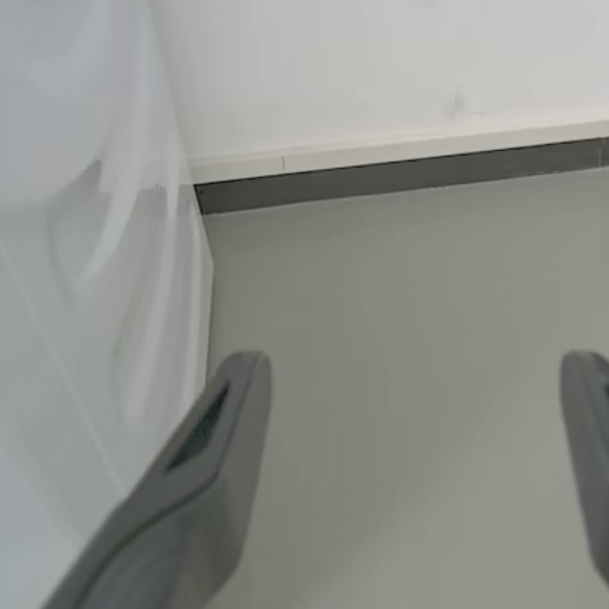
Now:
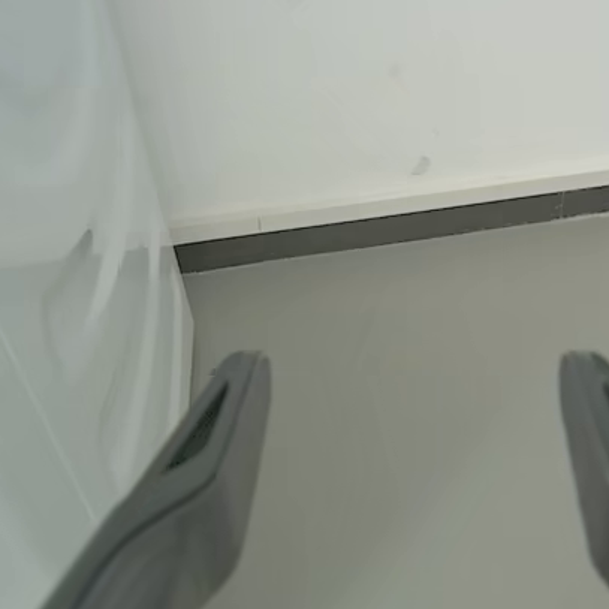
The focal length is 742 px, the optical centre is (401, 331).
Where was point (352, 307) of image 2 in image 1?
[379, 254]
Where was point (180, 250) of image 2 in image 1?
[200, 190]
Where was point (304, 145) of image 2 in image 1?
[333, 80]
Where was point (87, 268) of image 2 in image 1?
[101, 194]
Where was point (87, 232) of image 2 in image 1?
[96, 162]
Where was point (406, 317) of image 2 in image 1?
[435, 266]
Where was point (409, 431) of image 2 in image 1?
[437, 384]
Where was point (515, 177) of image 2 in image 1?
[555, 120]
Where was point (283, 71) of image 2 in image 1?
out of view
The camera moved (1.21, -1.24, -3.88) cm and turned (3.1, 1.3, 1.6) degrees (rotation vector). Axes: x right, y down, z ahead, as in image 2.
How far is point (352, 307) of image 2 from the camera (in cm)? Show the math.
Same point in image 1: (379, 254)
Lens distortion: small
With the camera's turn undone = (379, 254) rotated by (-3.1, -1.3, -1.6) degrees = (361, 295)
Parallax in y = 295 - 307 = -12 px
Pixels from centre = 295 - 331 = -36 px
Depth = (focal length · move down - pixels from centre · move ahead) / parallax = (742 · (-1.24) - (-36) · (-3.88)) / (-12) = (-920.08 - 139.68) / (-12) = -1059.76 / (-12) = 88.3 cm
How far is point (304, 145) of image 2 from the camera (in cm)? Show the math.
Same point in image 1: (333, 80)
Lens distortion: small
With the camera's turn undone = (333, 80) rotated by (-3.1, -1.3, -1.6) degrees = (311, 126)
Parallax in y = 126 - 145 = -19 px
Pixels from centre = 126 - 331 = -205 px
Depth = (focal length · move down - pixels from centre · move ahead) / parallax = (742 · (-1.24) - (-205) · (-3.88)) / (-19) = (-920.08 - 795.4) / (-19) = -1715.48 / (-19) = 90.3 cm
